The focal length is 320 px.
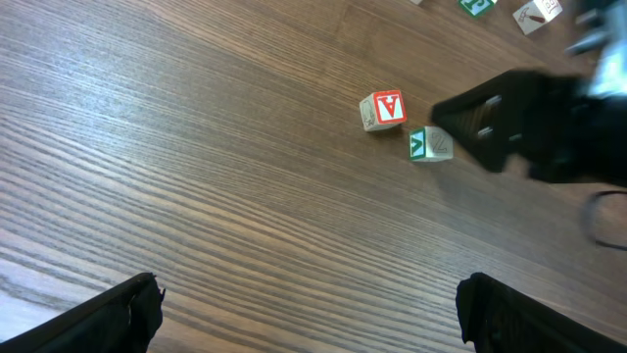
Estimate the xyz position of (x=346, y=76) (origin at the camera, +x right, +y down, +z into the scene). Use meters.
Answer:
(0.032, -0.098, 0.312)

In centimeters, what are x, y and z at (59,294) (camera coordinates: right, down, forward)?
(-19.1, 8.8, 23.6)

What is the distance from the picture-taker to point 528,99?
19.9 cm

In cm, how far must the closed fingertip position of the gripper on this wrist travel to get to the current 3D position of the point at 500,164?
18.2

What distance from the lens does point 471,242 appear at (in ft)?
1.089

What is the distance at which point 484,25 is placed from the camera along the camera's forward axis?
0.361m

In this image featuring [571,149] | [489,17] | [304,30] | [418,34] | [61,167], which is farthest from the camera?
[489,17]

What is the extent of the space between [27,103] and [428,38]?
369 millimetres

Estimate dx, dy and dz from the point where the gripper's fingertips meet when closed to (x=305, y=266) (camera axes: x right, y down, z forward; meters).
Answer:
(-0.007, 0.046, 0.190)

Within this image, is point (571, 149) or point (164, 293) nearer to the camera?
point (571, 149)

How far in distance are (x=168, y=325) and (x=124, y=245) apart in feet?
0.238

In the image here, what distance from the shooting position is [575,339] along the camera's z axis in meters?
0.058

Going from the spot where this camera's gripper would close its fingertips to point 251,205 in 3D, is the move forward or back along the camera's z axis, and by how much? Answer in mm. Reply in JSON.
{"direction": "forward", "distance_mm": 182}

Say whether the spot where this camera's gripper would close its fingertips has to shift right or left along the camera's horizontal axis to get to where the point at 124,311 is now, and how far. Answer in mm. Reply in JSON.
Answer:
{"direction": "left", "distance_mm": 46}

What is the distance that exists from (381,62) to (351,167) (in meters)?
0.114

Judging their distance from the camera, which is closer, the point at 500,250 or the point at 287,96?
the point at 287,96

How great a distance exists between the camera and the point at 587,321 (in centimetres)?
36.3

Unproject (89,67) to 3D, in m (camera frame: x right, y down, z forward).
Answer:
(-0.182, -0.089, 0.255)

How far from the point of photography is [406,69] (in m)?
0.330

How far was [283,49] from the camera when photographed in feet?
0.978

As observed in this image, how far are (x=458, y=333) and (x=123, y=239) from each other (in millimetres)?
322

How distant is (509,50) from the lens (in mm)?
368

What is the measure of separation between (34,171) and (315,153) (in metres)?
0.222

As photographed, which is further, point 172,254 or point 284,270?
point 284,270

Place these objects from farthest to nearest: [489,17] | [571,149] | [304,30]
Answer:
[489,17]
[304,30]
[571,149]

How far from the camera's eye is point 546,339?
6.4cm

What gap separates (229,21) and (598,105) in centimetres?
28.4
